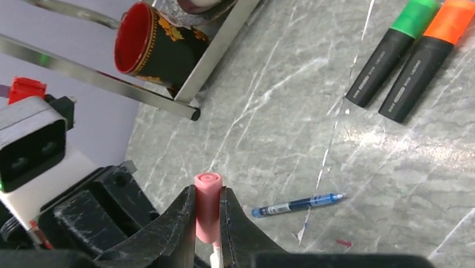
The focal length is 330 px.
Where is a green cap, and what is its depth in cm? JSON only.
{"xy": [417, 14], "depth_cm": 28.2}
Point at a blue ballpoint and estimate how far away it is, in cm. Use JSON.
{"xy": [325, 199], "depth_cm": 32.6}
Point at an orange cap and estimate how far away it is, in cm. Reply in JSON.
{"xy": [457, 12], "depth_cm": 25.8}
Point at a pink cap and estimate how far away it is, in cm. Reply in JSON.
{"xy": [208, 182], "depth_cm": 13.9}
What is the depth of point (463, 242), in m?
0.24
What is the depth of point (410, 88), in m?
0.28
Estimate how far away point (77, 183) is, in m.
0.21
